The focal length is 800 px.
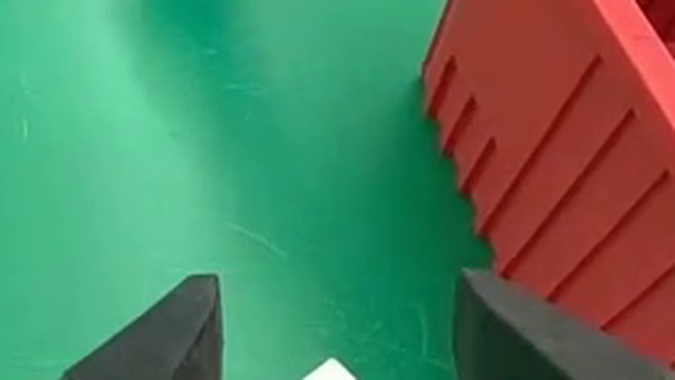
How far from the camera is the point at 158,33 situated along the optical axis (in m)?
0.54

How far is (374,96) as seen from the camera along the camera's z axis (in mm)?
559

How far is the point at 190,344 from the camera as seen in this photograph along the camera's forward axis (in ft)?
0.26

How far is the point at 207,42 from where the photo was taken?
1.798 feet

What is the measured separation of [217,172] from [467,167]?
157 mm

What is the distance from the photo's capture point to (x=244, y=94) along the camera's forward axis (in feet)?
1.74

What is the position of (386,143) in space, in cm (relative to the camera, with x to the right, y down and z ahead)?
(3.1, -3.1, 53.6)

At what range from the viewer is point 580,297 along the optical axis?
1.369 ft

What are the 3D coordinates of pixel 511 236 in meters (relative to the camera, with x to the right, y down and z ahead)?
(0.101, 0.027, 0.478)

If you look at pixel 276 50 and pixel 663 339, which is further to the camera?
pixel 276 50

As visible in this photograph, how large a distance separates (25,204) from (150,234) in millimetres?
74

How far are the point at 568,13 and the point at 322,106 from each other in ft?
0.64

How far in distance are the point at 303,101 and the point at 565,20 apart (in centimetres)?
20.1

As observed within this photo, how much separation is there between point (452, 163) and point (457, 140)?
20 mm

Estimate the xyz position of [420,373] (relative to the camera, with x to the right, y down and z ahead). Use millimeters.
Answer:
(45, 102, 449)

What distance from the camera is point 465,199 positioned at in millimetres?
526

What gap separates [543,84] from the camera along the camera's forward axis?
41.9 cm

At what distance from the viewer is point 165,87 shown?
0.52m

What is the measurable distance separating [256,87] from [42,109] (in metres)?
0.14

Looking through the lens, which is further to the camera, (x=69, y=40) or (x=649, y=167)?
(x=69, y=40)
